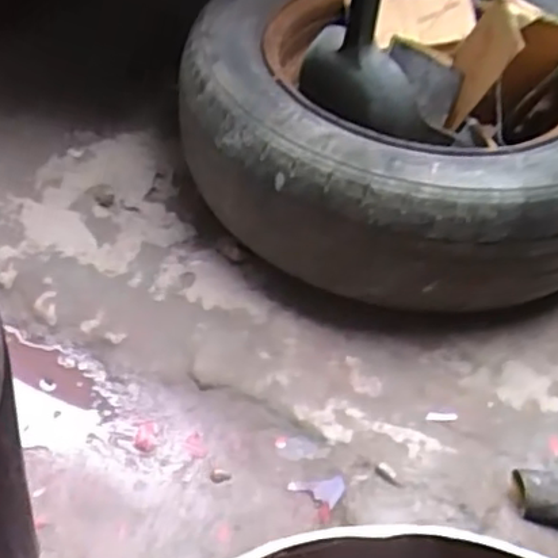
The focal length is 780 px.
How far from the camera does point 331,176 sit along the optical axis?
0.784m

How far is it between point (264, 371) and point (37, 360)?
0.247 meters

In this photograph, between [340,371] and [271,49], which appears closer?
[340,371]

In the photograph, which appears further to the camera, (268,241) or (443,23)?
(443,23)

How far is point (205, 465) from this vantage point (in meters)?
0.771

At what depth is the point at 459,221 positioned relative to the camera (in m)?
0.781

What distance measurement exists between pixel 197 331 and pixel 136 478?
0.189 metres

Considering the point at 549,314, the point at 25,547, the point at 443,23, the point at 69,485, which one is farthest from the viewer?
the point at 443,23

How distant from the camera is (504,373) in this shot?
85.2cm

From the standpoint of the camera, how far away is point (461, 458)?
76.6 cm

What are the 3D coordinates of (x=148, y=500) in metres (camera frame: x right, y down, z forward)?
(-0.128, 0.217, 0.752)

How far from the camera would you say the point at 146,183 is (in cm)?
102.3

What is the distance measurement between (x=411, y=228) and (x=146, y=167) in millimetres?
411

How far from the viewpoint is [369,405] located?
803mm

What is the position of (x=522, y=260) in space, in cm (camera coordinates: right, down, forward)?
(25.3, -1.9, 81.7)

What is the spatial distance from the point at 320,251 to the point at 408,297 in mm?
111

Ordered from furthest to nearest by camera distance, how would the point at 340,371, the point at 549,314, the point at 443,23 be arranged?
the point at 443,23
the point at 549,314
the point at 340,371

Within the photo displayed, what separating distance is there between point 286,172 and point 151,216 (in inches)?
10.29

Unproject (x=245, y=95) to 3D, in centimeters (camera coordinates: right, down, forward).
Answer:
(-3.5, -19.4, 83.8)

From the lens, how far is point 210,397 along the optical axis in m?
0.820

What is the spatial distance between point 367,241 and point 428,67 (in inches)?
11.59

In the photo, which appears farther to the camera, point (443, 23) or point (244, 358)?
point (443, 23)

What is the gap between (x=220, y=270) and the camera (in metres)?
0.938
